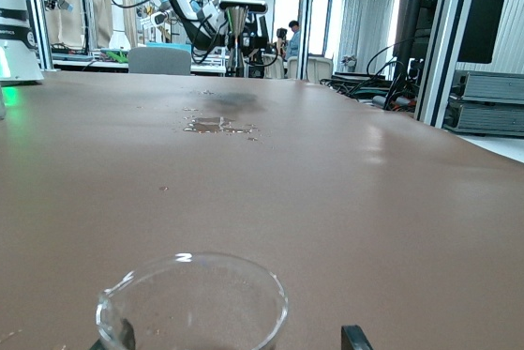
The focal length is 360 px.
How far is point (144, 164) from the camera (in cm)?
40.7
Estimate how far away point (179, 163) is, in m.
0.414
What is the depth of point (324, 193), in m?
0.350
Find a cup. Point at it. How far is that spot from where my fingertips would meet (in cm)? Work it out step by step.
Where the fingertips would meet: at (236, 330), depth ≈ 16.4 cm
Cup: at (189, 324), depth ≈ 17.5 cm
Forward = object depth − fingertip depth = 17.5 − 16.4 = 1.1 cm
Right of the fingertips ≈ -2.3 cm
Down from the fingertips ≈ 0.1 cm
Distance = √(forward² + right² + down²) = √(1.1² + (-2.3)² + 0.1²) = 2.6 cm
